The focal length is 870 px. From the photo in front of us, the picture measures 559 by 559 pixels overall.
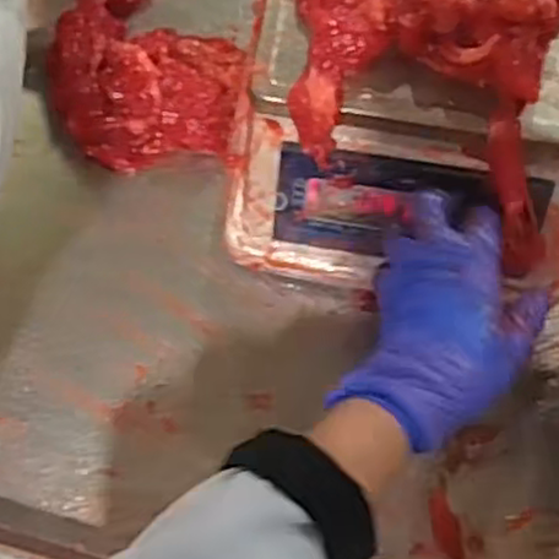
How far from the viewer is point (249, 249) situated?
0.569 m

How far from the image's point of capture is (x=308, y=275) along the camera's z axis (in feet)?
1.893

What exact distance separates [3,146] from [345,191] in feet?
0.674

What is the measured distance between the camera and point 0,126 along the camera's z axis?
44.5 centimetres

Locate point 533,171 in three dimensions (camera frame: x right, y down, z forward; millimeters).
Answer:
(149, -64, 504)

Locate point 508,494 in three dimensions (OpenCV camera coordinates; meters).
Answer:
(0.145, 0.134, 0.566)

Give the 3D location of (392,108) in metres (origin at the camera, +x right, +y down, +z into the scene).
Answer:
(0.064, -0.098, 0.486)

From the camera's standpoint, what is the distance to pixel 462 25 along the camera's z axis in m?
0.463

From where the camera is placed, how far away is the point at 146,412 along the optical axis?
1.906 feet

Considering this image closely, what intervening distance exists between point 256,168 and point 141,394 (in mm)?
170

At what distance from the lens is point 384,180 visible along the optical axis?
52.2 cm

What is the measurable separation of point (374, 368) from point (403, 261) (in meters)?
0.072

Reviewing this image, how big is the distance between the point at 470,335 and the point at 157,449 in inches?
8.99

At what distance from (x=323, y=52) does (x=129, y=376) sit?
0.252 meters

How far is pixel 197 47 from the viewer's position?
644mm

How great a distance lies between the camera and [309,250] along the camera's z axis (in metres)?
0.565

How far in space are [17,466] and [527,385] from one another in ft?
1.107

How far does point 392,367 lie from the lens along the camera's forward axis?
45.6 centimetres
